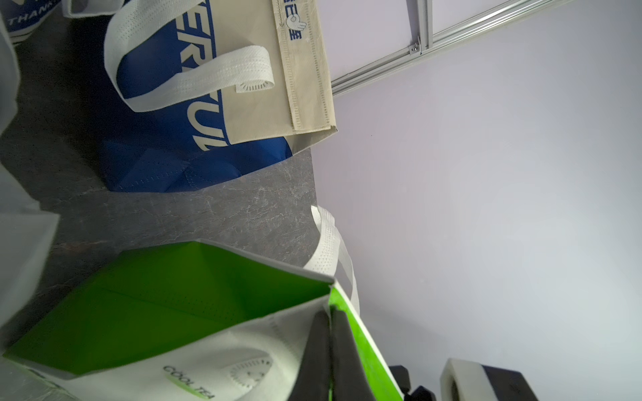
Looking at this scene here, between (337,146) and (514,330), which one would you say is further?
(337,146)

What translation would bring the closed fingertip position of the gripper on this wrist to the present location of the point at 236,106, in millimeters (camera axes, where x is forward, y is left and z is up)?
(86, 70, 119)

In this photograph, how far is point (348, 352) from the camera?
0.071 metres

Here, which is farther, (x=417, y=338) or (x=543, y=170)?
(x=417, y=338)

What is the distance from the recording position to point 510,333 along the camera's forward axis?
0.547 meters

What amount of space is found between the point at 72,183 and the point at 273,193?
31.9 cm

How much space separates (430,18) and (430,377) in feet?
2.830

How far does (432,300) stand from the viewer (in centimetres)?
62.0

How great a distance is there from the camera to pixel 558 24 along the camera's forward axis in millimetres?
535

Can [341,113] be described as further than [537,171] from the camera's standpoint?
Yes

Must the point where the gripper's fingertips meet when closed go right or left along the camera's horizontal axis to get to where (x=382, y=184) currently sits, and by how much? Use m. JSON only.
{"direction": "right", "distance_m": 0.179}

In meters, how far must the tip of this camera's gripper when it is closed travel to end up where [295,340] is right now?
0.015

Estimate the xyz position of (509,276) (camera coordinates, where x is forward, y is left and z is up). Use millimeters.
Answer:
(553, -455, -180)

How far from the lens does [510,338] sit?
0.546 meters

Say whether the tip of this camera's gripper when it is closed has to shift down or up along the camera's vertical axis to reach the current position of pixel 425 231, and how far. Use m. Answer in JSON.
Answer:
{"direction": "down", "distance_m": 0.038}

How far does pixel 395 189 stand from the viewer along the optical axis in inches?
26.54

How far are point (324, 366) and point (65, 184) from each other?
297 millimetres

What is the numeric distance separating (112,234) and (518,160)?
784 mm

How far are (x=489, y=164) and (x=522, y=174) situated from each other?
0.072m

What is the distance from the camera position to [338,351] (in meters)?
0.072

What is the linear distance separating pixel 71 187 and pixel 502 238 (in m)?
0.779

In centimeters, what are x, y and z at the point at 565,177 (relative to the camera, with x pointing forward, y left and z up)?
(51.8, -55.7, 4.3)

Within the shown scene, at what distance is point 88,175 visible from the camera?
233 millimetres

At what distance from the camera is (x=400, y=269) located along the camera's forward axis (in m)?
0.659

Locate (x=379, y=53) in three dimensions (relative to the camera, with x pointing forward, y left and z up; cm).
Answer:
(66.4, -16.5, 39.8)
